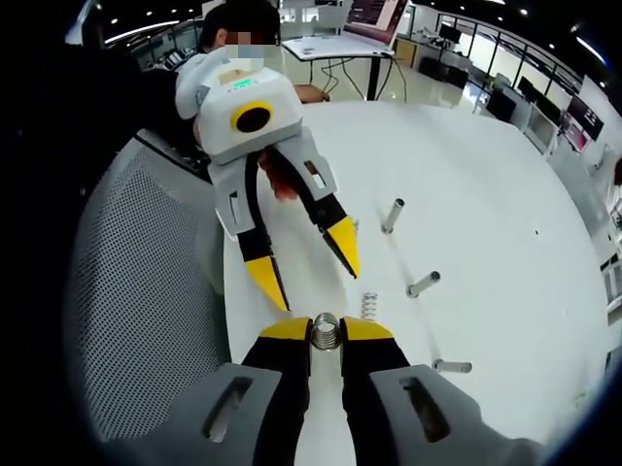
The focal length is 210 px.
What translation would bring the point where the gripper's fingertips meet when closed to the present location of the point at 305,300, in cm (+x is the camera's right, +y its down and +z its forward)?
(-1.8, 1.7, 9.2)

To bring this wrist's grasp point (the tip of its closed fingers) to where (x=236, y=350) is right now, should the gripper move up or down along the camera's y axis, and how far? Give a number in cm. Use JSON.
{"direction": "down", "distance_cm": 7.3}

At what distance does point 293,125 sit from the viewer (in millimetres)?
135

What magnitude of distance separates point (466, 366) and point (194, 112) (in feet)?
0.996

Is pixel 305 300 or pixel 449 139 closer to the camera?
pixel 305 300

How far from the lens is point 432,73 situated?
283.6 centimetres

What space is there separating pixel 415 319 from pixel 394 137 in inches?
13.96

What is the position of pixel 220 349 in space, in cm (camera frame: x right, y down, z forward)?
(-12.1, 14.8, 20.2)

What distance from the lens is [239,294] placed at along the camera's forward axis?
22.2 cm

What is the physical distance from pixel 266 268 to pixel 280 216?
0.458 feet

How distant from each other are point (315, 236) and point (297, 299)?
0.083 meters

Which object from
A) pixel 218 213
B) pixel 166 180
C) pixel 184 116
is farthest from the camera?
pixel 166 180

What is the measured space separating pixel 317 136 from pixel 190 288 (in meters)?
0.347

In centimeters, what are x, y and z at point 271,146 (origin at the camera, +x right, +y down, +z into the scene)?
(-3.7, -6.6, 15.0)

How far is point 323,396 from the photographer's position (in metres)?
0.159

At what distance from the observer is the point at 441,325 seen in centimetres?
19.2

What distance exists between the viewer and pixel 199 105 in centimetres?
10.2

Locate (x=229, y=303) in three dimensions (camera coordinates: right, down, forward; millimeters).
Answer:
(-105, 87, 217)

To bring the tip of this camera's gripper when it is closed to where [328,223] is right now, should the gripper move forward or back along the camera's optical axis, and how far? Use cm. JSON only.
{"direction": "forward", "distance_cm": 3.2}

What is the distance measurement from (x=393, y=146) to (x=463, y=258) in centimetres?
25.1

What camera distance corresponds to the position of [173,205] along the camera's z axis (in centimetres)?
21.3

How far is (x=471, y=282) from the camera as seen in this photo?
0.218 meters

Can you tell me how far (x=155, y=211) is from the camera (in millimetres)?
181

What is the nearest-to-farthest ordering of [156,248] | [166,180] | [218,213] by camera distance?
1. [218,213]
2. [156,248]
3. [166,180]

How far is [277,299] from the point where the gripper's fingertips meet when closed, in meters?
0.043

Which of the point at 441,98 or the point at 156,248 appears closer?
the point at 156,248

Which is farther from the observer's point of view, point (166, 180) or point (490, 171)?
point (490, 171)
